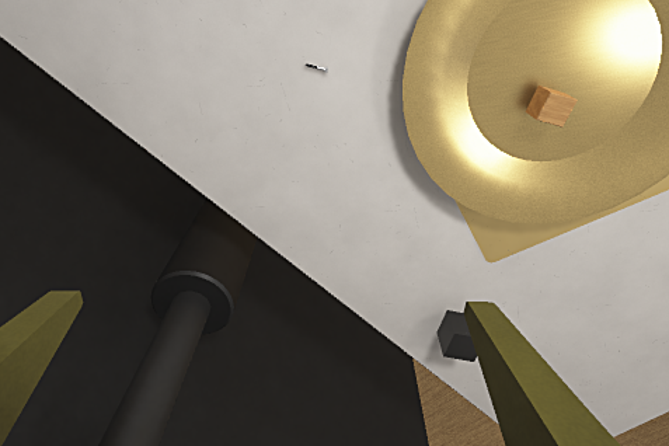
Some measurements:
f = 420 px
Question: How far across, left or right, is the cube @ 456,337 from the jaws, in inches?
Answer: right: 6.0in

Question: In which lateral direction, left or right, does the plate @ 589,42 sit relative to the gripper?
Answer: right

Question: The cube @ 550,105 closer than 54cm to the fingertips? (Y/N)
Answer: Y

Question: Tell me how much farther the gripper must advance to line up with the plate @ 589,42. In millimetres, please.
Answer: about 269mm

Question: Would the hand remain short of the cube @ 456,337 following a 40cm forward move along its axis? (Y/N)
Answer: N

